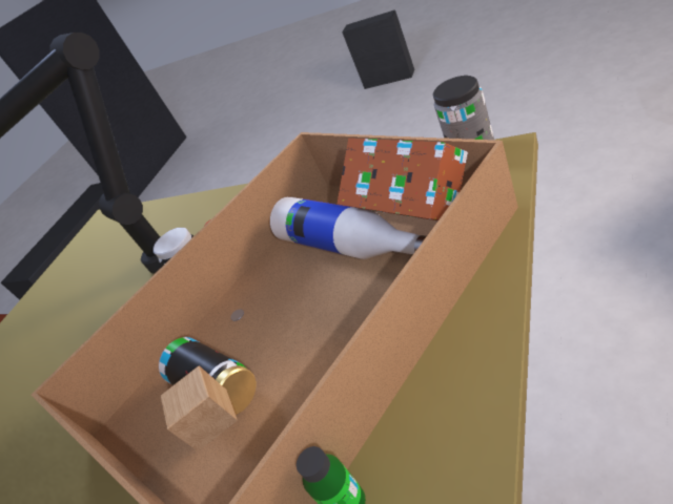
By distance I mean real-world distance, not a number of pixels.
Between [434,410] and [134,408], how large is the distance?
1.505ft

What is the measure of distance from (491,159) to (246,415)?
469mm

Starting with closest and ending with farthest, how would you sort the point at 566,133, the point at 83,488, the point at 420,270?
the point at 420,270 → the point at 83,488 → the point at 566,133

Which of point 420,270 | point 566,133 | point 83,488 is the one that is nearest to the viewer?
point 420,270

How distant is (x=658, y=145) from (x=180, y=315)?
6.649 ft

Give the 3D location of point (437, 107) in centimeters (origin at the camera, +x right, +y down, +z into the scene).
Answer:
(16.3, -23.3, 86.6)

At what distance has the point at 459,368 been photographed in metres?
0.64

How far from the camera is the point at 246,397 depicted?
0.71 metres

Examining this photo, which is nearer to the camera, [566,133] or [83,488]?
[83,488]

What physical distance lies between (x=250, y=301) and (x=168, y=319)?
0.13m

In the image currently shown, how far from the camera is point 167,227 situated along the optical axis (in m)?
1.20

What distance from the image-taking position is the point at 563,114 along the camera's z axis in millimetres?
2500

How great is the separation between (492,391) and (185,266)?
0.51m

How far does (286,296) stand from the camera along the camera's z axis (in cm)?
85.5

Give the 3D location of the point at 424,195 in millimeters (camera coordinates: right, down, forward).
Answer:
(114, -73, 699)

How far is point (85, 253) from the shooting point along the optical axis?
1261 mm

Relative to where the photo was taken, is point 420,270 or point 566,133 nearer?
point 420,270

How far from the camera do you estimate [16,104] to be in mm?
893

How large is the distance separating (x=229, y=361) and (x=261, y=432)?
99 millimetres

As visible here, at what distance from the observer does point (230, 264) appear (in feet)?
3.03

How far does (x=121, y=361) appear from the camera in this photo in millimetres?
809

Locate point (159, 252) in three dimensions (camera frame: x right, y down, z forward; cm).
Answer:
(-30.2, 0.1, 92.2)
